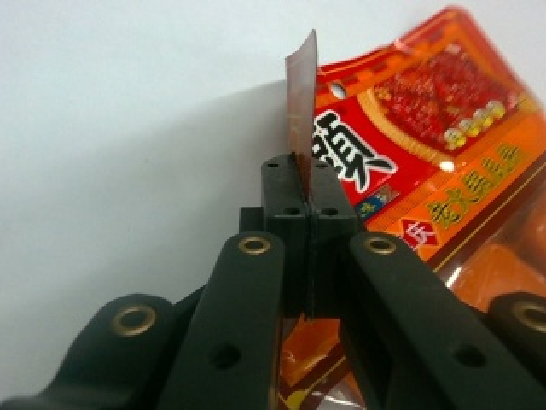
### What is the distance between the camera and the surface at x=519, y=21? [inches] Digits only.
9.0

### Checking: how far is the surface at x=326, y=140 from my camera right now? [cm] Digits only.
13.4

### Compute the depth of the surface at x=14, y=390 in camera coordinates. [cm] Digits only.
7.9

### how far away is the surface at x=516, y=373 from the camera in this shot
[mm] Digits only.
46

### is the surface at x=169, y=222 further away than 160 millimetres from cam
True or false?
False.

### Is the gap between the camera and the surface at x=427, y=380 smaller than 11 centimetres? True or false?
True.

